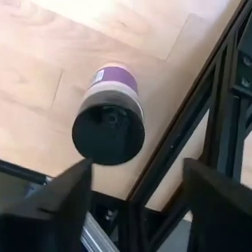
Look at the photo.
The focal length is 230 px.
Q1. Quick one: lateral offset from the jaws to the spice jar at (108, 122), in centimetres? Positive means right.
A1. -1.5

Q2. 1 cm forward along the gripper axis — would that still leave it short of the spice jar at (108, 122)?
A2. yes

